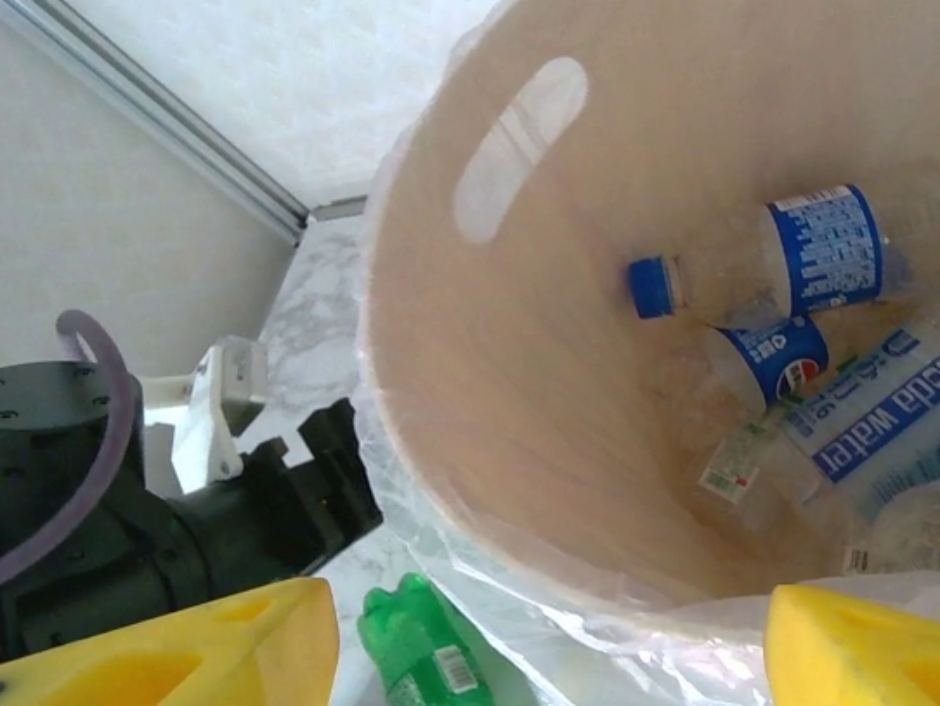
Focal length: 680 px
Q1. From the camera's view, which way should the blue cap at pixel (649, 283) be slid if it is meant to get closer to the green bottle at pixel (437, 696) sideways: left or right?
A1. left

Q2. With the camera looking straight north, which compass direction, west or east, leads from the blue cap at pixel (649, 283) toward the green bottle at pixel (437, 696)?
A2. west

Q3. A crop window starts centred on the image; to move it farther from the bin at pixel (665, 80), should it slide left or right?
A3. left

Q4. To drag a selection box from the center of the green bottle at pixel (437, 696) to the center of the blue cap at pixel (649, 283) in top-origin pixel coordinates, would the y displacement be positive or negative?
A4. negative

